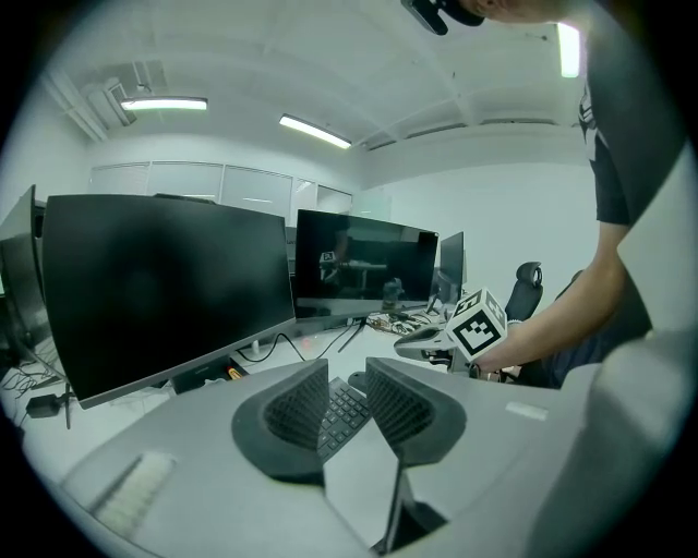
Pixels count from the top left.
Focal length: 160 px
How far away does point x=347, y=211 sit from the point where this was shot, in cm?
About 354.6 cm from the camera.
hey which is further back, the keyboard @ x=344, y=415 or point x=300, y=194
I'd go with point x=300, y=194.
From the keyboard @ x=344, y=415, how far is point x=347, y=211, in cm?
Looks like 370.7 cm.
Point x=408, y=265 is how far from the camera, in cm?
Somewhere near 66.1 cm.
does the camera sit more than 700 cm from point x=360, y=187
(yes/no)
No.
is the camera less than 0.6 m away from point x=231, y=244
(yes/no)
Yes.
